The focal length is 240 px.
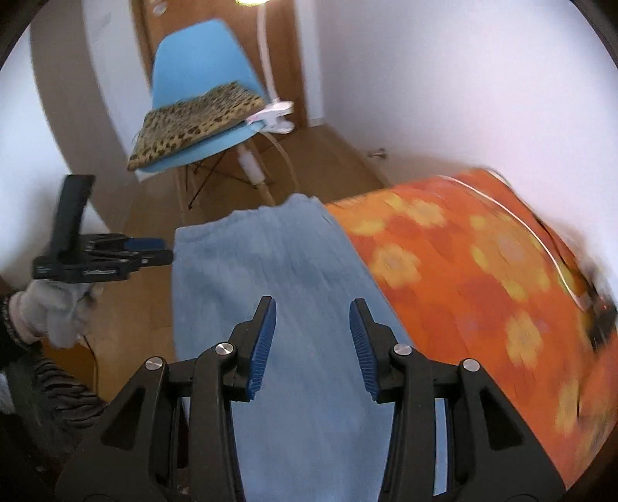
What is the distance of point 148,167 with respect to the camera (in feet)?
1.513

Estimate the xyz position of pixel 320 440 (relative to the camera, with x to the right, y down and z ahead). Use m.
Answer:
(0.009, 0.163, 0.151)

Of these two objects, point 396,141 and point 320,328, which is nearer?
point 320,328

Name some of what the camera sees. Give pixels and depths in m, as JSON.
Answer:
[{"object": "pants", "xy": [270, 263], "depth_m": 0.284}, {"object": "blue chair", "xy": [193, 77], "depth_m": 0.602}, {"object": "white clip lamp", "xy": [274, 116], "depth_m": 0.472}, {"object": "leopard-print cushion", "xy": [189, 120], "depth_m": 0.508}]

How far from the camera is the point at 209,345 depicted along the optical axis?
0.220 m

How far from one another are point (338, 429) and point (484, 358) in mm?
164

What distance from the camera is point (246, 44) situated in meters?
0.894

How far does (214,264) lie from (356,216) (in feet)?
0.683

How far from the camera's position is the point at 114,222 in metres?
0.953

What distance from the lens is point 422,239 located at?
0.982 ft

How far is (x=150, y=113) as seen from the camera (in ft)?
1.931

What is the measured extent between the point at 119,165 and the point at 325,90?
1363 mm

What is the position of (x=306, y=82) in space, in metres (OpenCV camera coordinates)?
(-0.018, -1.023, 1.251)

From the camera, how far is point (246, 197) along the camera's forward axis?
1.016 metres

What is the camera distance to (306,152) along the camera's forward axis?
1.210 m

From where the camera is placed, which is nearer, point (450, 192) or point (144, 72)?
point (450, 192)

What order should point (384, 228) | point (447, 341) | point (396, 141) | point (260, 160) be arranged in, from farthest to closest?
point (260, 160) > point (396, 141) > point (384, 228) > point (447, 341)

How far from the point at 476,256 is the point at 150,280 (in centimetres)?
99.7
